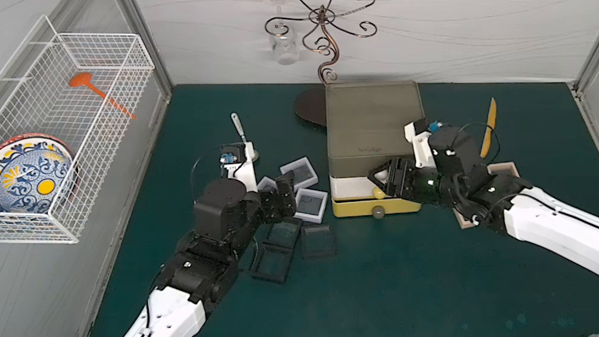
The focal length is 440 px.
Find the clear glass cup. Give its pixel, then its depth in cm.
(286, 53), 105.5 cm
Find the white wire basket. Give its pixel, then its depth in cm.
(37, 159), 63.6 cm
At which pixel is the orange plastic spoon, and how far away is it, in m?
(83, 79), 0.798 m
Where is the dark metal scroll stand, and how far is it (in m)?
(318, 39), 0.860 m
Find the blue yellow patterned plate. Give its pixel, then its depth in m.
(33, 174), 0.639 m
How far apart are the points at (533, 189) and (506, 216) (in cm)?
5.6
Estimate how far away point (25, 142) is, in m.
0.613
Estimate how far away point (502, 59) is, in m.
1.206
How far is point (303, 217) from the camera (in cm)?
96.9
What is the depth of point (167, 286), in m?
0.543
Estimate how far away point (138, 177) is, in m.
1.105
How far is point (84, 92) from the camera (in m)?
0.787
